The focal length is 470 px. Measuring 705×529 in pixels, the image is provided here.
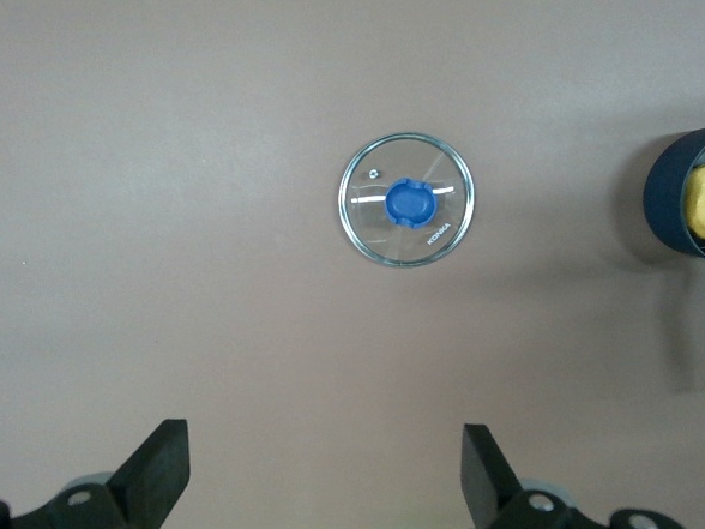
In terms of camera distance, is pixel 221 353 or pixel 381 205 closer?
pixel 381 205

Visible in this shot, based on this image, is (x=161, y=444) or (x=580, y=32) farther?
(x=580, y=32)

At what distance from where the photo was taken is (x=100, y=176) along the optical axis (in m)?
0.61

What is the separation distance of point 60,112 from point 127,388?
38.2 centimetres

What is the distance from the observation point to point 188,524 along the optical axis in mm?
698

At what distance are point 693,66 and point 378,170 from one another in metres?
0.40

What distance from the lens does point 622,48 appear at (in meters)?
0.56

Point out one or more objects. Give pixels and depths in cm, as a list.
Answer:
- lid [405, 200]: 55.8 cm

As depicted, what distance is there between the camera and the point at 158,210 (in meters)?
0.62

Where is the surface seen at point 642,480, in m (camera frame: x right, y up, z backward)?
(0.422, -0.315, -0.661)

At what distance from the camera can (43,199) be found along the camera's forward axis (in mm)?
618

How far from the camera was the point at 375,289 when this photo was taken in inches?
24.62

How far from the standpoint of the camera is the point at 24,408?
0.67m

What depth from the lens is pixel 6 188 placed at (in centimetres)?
61.7

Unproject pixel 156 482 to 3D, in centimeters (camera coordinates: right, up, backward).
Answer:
(-5.4, -6.0, -12.5)

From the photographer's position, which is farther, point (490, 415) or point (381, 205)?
point (490, 415)

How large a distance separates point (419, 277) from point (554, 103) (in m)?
0.28

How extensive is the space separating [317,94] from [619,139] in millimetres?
384
